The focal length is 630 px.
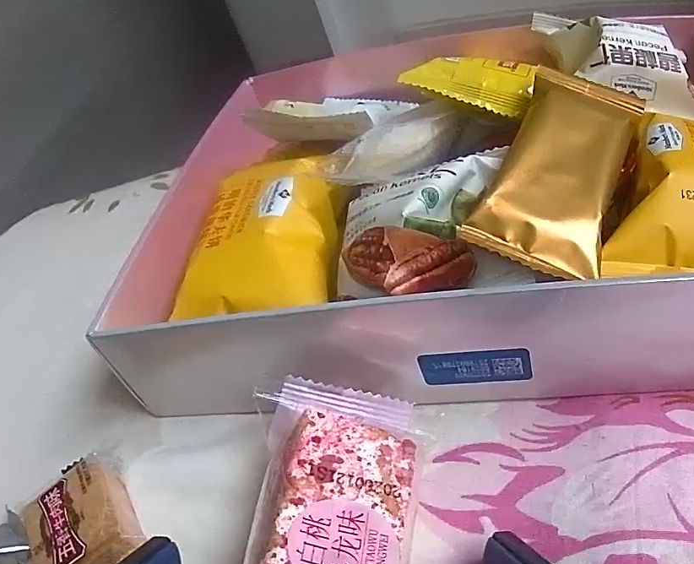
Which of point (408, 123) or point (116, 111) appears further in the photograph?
point (116, 111)

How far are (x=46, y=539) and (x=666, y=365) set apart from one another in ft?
0.647

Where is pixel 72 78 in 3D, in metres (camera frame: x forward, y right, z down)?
(0.639, -0.302, -0.239)

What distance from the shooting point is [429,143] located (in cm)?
23.4

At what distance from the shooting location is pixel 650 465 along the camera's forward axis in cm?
15.4

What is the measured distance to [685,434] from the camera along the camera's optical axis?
15.7cm

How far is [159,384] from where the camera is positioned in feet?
0.695

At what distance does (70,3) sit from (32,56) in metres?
0.103

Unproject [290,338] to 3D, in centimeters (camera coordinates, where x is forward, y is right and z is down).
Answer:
(18.3, -1.6, 1.7)

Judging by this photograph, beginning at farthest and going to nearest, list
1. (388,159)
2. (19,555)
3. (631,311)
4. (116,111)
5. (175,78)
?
(175,78) > (116,111) > (388,159) > (19,555) > (631,311)

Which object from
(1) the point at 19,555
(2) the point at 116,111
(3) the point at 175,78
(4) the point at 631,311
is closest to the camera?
(4) the point at 631,311

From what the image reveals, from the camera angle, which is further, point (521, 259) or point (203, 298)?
point (203, 298)

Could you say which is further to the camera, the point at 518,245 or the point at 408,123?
the point at 408,123

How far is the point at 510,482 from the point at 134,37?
77.3cm

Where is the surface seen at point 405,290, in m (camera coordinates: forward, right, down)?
(0.181, 0.017, 0.002)

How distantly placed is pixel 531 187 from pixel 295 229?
8.8 cm

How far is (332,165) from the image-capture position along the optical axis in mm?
247

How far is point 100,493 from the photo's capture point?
18.2 centimetres

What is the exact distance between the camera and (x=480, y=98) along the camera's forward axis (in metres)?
0.236

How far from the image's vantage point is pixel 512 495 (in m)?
0.163

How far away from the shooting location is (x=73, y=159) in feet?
2.090

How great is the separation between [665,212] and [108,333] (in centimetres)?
17.7

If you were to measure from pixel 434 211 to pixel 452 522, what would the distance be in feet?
0.290
